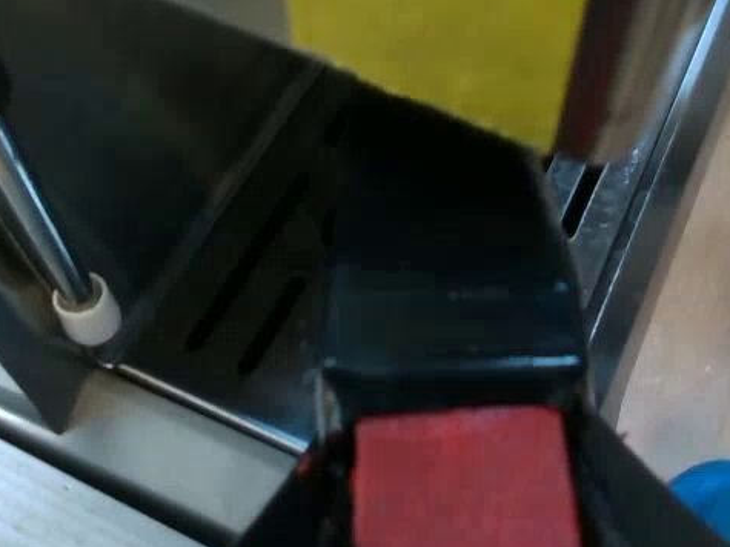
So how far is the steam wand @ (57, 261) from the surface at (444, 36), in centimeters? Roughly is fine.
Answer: Around 15 cm, point to point.
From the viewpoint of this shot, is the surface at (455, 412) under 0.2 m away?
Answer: Yes
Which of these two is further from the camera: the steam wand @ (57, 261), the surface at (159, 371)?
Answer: The surface at (159, 371) is farther.
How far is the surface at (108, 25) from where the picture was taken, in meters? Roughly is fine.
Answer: Maybe 0.20 m.
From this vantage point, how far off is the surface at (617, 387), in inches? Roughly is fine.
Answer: It's 10 in away.
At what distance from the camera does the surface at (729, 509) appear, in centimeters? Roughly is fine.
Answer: It's roughly 26 cm from the lens.
